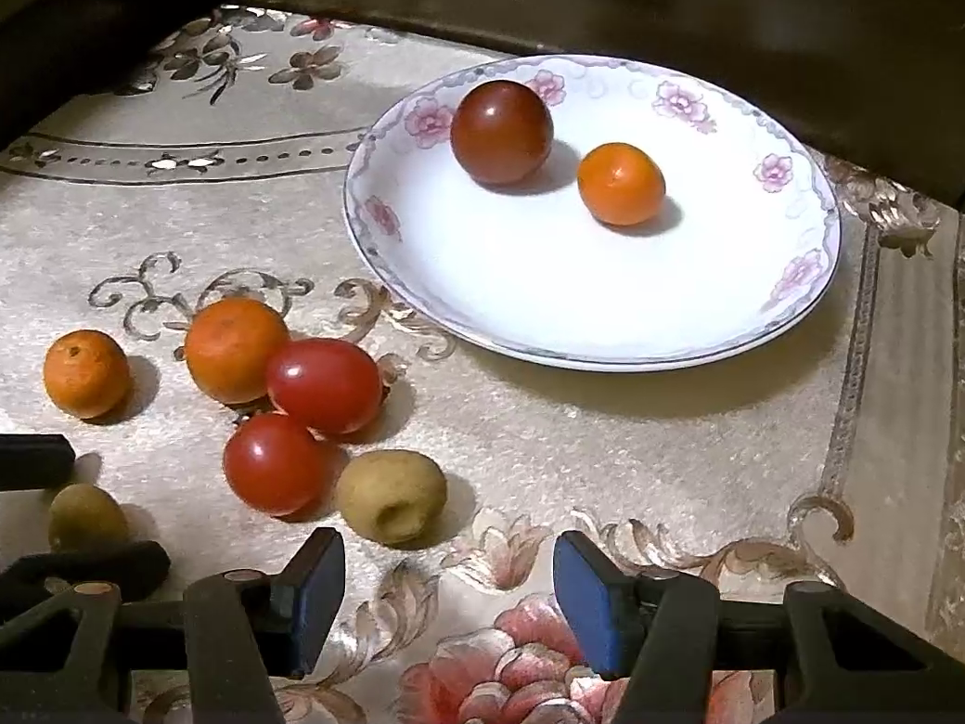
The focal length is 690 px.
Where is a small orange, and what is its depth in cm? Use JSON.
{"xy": [621, 184], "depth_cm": 23.4}
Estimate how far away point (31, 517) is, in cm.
19.1
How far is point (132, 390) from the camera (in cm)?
22.2
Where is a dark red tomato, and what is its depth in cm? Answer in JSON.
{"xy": [502, 133], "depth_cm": 24.6}
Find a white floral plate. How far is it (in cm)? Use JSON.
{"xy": [542, 300], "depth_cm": 23.3}
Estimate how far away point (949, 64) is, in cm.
21.5
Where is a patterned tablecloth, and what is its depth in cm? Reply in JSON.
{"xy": [913, 467], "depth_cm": 18.9}
